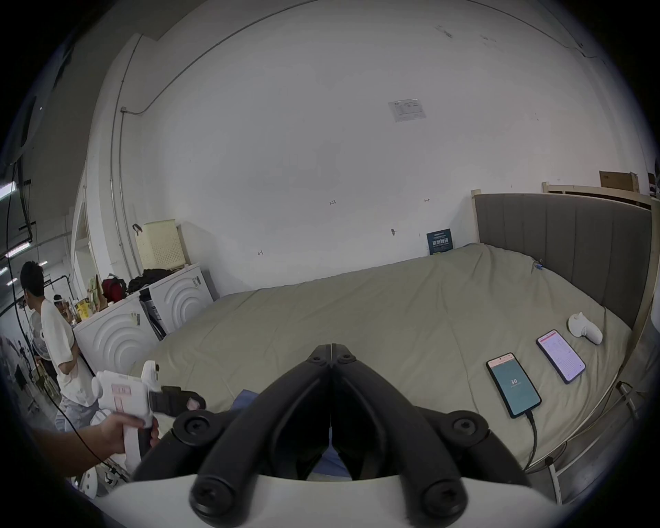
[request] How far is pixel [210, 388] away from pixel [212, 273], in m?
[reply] Roughly 1.378 m
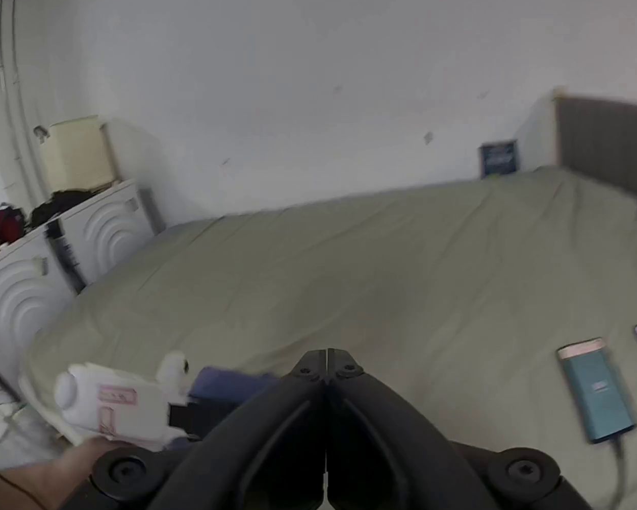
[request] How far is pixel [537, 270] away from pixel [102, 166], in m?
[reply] Roughly 2.074 m
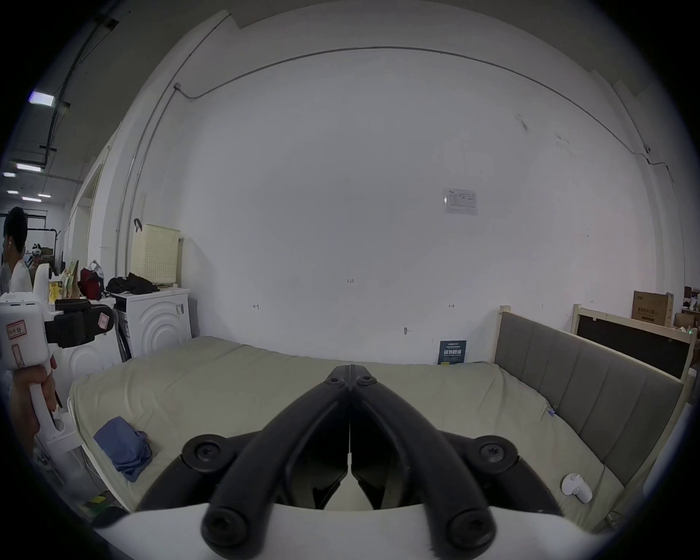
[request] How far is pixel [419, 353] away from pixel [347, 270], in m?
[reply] Roughly 0.660 m
